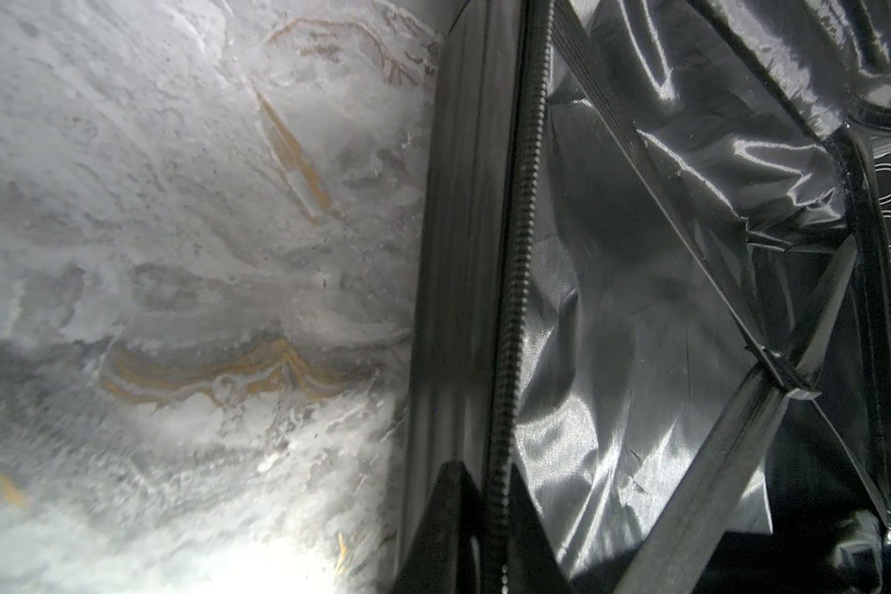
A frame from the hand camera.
> Sideways, where's the thin black toothed zipper track compared to the fingertips? Roughly is fine. Tell me briefly.
Estimate: 2 millimetres right.
> What's the z-distance of the thin black toothed zipper track from the camera? Roughly is fine. Tell me briefly.
Approximately 72 millimetres.
